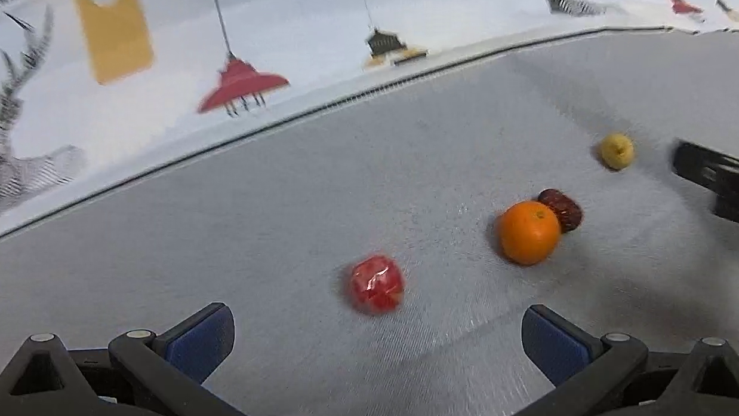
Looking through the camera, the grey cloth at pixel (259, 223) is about 28.2 centimetres away.
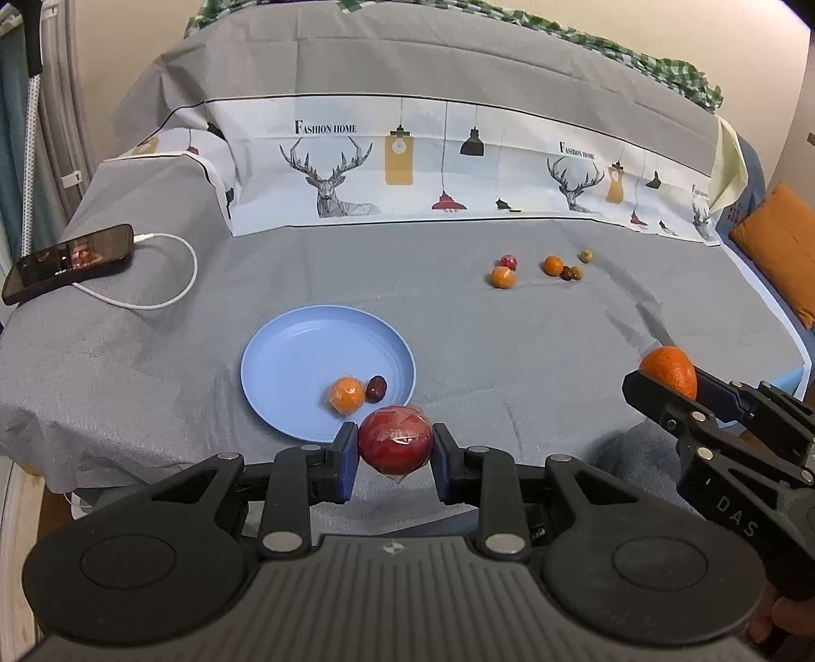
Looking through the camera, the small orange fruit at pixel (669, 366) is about 15.5 centimetres away.
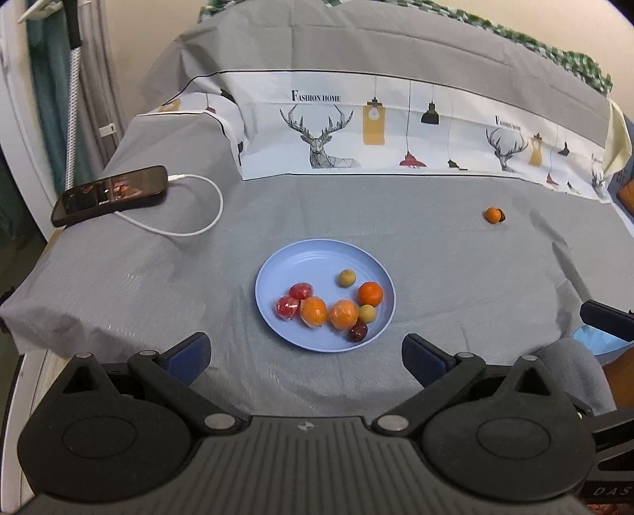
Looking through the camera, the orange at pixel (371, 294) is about 41.1 centimetres away.
